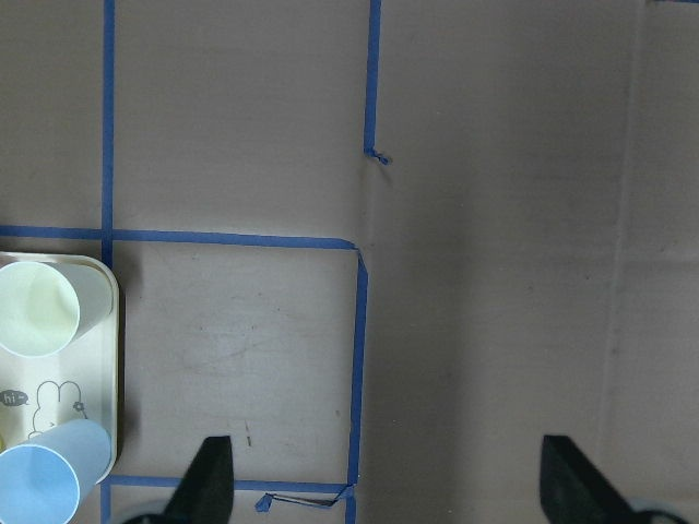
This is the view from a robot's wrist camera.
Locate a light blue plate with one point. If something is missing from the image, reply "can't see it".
can't see it
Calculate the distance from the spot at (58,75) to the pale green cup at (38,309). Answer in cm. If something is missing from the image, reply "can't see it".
Best guess: 21.3 centimeters.
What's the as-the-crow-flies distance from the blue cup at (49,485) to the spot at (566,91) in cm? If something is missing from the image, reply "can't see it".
Roughly 59.4 centimeters.
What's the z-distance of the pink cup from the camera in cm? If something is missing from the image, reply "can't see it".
can't see it
